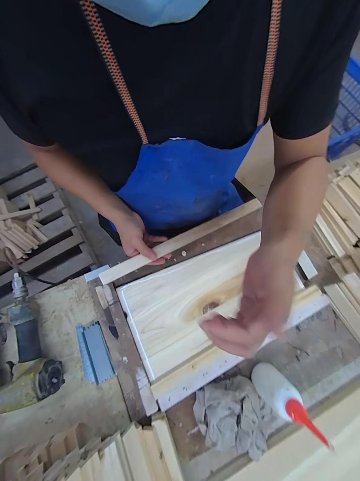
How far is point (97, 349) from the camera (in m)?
0.378
